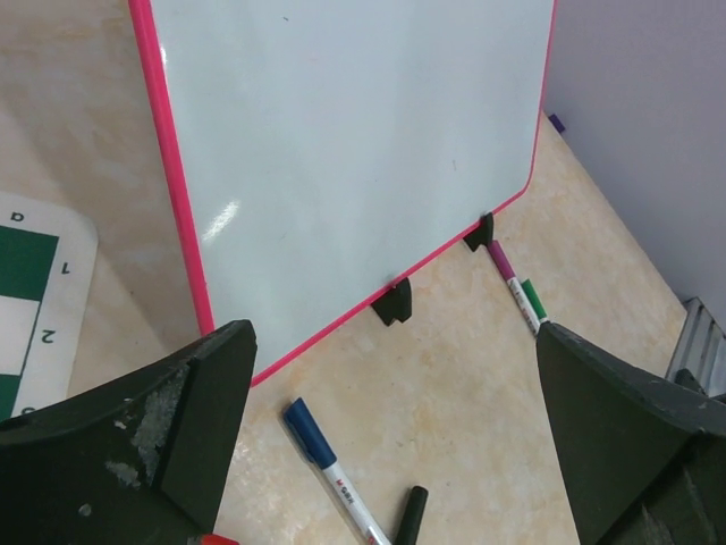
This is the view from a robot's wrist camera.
Estimate how far from the lens the spot at x=579, y=495 is.
10.9 centimeters
What's the distance between the spot at x=108, y=519 and the spot at x=579, y=495?
9.5 centimeters
Give me the depth of the spot at x=43, y=276.
25.1 centimeters
what depth is the spot at x=284, y=172 at
24.2 centimeters
In this image, is the spot at x=634, y=495 over 3.6 centimeters away from the camera? Write 1 for yes and 0 for no.
1
The spot at x=108, y=519 and the spot at x=213, y=290: which one is nearer to the camera?
the spot at x=108, y=519
Along the viewing direction, how far away is the spot at x=188, y=169?
20.0 centimeters
From the spot at x=188, y=169, how far is the spot at x=284, y=172?
5.3 centimeters
